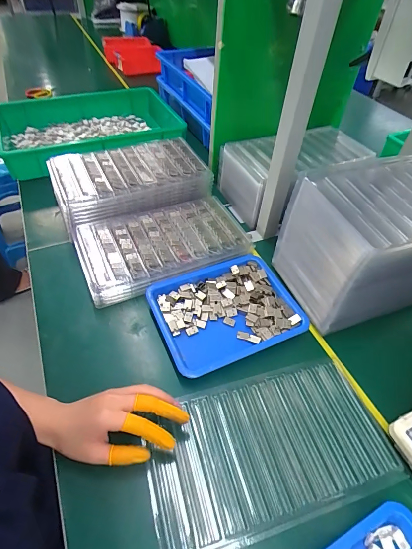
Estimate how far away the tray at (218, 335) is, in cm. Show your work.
Endpoints: (163, 338), (284, 286)
True size ≈ 21.3 cm
Size in the image = √((284 − 163)² + (338 − 286)²) = 132 px
Focal length ≈ 320 px
Depth = focal length × true size / size in the image = 320 × 21.3 / 132 = 51.6 cm
